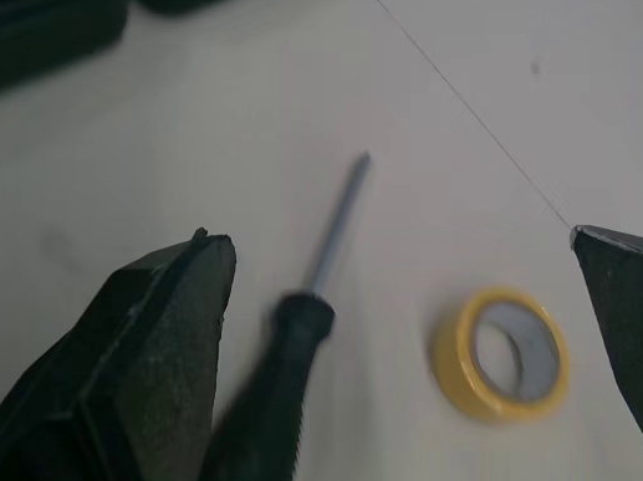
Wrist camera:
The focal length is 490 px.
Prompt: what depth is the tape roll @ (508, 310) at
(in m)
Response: about 0.18 m

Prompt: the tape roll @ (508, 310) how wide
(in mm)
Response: about 50 mm

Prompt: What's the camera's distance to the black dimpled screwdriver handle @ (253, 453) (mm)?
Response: about 129 mm

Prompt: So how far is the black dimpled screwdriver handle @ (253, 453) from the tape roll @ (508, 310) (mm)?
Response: about 103 mm

